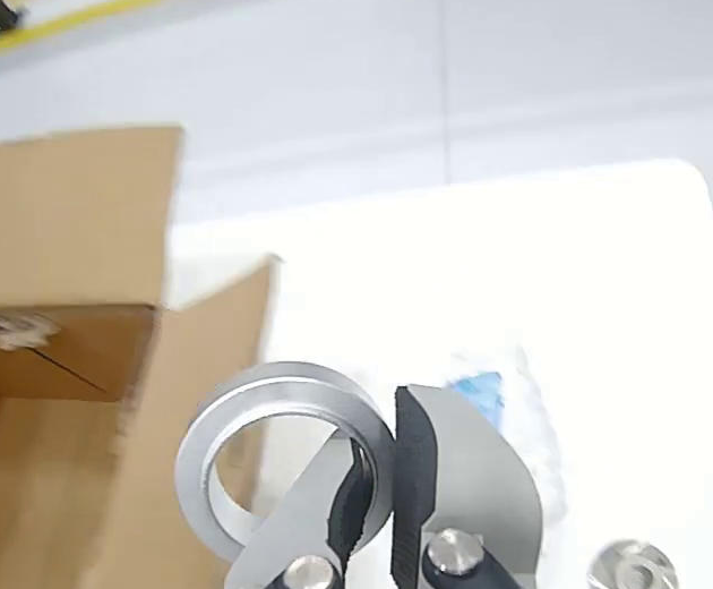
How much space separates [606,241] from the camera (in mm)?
463

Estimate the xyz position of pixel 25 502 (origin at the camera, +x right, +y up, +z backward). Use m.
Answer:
(-0.300, -0.190, -0.488)

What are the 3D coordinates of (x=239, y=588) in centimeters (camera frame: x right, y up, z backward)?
(-1.9, -4.5, -7.9)

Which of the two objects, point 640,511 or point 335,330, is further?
point 335,330

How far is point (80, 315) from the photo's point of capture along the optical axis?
1.222ft

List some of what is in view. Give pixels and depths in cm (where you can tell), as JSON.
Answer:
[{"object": "blue label", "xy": [486, 394]}, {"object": "small round metal disc", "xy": [632, 582], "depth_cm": 32.7}, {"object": "white desk", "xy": [653, 280], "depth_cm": 43.4}, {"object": "silver metal ring", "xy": [274, 392]}]

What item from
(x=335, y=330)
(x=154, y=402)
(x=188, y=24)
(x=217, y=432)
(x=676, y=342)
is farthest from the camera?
(x=188, y=24)

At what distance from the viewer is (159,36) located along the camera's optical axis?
6.431 feet

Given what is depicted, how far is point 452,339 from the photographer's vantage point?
1.504ft

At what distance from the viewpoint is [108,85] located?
6.206 ft

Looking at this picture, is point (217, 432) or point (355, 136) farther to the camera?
point (355, 136)

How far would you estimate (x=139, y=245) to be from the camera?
364mm

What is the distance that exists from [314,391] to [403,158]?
1.352 metres

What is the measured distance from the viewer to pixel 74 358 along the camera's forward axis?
1.444 feet

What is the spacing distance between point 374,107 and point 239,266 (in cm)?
109.1

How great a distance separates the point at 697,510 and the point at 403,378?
23.9cm

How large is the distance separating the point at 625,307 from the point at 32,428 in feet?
1.783

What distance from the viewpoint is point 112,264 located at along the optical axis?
0.365 metres
